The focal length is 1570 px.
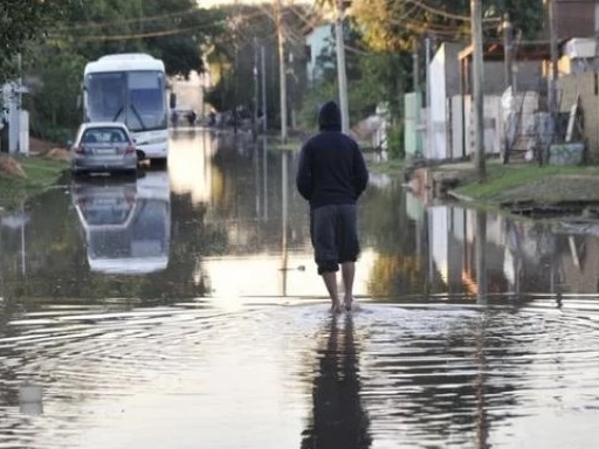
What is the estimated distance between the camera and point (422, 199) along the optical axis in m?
33.1

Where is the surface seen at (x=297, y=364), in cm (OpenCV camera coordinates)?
(-1, 96, 1076)

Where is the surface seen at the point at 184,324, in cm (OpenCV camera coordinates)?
(-96, 83, 1307)

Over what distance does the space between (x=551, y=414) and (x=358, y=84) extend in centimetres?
6828

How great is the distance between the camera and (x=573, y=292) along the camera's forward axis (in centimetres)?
1521

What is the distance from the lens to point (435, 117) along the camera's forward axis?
50.2 metres

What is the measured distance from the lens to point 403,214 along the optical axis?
1112 inches

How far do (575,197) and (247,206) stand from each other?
7679 millimetres

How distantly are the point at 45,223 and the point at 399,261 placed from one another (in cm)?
953

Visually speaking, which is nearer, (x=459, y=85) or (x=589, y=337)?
(x=589, y=337)

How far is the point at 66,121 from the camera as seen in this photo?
71.7 m

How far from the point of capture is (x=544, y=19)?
191 feet

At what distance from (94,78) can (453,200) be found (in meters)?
22.2

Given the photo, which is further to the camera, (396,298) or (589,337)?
(396,298)

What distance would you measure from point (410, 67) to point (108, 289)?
4708 centimetres

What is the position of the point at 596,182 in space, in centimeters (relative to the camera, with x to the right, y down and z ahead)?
(524, -73, 2770)

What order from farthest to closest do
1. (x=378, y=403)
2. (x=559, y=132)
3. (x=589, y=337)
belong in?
(x=559, y=132), (x=589, y=337), (x=378, y=403)

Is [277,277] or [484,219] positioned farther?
[484,219]

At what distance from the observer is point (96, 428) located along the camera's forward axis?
8.72 metres

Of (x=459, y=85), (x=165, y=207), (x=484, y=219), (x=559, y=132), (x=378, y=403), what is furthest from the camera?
(x=459, y=85)

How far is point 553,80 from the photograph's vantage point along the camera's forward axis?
1487 inches

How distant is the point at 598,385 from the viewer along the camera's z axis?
964 cm

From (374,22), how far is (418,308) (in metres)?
44.2
